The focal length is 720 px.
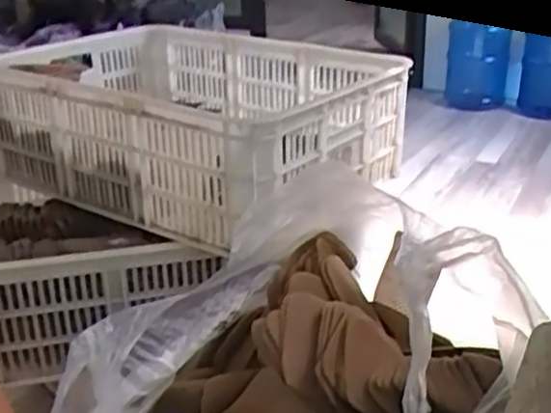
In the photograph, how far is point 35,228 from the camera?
1.236 meters

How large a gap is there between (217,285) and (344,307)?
6.03 inches

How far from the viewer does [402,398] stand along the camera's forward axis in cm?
65.6

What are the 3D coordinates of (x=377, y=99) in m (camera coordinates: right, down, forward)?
(0.185, -0.193, 1.302)

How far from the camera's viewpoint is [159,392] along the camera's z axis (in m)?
0.778

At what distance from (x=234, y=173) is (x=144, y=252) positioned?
0.230 meters

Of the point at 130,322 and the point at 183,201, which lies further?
the point at 183,201

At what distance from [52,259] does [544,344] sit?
0.796m

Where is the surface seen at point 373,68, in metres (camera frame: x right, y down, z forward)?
(0.179, -0.250, 1.306)

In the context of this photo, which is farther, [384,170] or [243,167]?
[384,170]

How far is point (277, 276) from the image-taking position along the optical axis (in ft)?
3.032

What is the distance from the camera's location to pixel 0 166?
133.7cm

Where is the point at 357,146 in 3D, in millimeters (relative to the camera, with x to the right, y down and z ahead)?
(136, -100, 1190)

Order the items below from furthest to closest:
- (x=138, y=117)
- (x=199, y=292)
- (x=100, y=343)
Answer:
(x=138, y=117) > (x=199, y=292) > (x=100, y=343)

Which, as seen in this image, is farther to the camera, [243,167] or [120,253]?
[120,253]

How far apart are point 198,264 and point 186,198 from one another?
0.407 feet

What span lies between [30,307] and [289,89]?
64.9 cm

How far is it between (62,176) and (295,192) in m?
0.440

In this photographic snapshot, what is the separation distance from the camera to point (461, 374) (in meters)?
0.716

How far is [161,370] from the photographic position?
73.7cm

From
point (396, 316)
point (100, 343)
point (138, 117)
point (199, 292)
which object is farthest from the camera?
point (138, 117)

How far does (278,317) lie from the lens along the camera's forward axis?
78.5 cm

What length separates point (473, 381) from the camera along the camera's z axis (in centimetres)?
69.4
